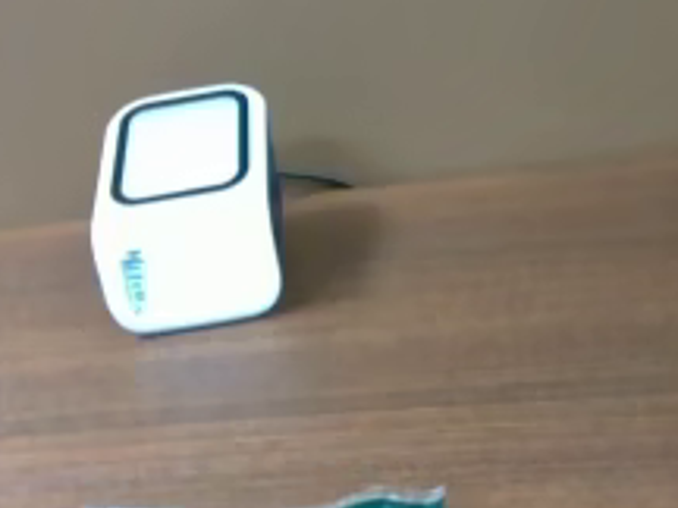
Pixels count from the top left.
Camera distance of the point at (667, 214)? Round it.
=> 54 centimeters.
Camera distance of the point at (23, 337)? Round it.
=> 56 centimeters.
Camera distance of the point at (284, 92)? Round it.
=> 63 centimeters.
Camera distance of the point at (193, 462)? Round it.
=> 43 centimeters.
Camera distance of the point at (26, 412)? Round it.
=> 49 centimeters.
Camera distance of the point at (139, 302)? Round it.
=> 52 centimeters.
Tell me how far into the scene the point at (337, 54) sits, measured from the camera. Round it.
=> 61 centimeters.
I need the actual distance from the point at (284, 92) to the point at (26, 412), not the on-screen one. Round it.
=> 25 centimeters.
